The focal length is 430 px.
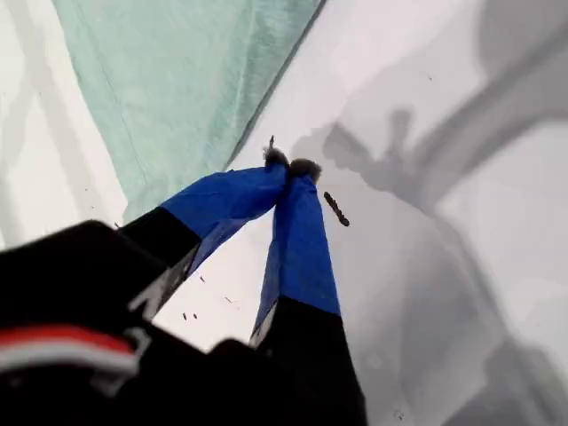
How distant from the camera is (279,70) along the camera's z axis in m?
0.227

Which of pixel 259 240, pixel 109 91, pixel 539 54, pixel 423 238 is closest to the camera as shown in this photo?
pixel 539 54

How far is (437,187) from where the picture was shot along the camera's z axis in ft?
0.608

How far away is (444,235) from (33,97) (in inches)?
15.59

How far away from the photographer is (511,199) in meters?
0.168

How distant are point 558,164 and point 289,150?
0.399 ft

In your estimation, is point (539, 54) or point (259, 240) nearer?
point (539, 54)

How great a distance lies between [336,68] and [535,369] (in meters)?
0.153

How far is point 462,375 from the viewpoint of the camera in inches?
7.47

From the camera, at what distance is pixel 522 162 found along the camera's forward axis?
16.4cm

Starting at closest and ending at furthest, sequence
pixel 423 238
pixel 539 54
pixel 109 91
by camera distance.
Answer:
pixel 539 54 → pixel 423 238 → pixel 109 91

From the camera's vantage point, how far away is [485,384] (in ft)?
0.603

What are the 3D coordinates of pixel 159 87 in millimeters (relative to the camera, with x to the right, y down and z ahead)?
(-80, -82, 286)

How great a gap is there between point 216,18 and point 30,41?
25.3 cm

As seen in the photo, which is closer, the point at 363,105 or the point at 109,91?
the point at 363,105

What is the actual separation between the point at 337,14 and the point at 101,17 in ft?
0.636

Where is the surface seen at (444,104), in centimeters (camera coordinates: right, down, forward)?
(6.7, -4.5, 17.9)

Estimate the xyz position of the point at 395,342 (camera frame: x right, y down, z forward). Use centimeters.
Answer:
(5.4, 6.1, 20.8)

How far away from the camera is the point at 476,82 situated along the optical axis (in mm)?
170

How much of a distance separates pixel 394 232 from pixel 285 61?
0.103 m

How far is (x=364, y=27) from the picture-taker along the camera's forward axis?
0.644ft

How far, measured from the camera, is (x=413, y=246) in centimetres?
19.6

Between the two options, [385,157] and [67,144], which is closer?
[385,157]
